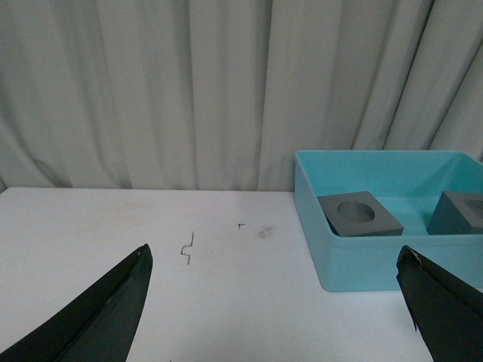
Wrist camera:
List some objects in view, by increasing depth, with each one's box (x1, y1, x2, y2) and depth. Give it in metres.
- dark gray foam block: [318, 192, 404, 236], 0.424 m
- dark gray foam block: [426, 191, 483, 235], 0.427 m
- gray curtain: [0, 0, 483, 191], 0.484 m

